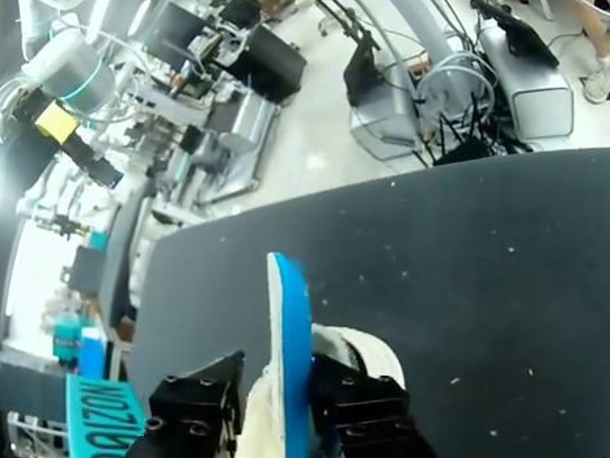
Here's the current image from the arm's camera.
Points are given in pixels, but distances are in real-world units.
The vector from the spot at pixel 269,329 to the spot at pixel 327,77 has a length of one hundred ninety-one centimetres.
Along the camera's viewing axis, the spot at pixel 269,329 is twenty-three centimetres out.
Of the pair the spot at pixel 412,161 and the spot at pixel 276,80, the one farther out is the spot at pixel 276,80.
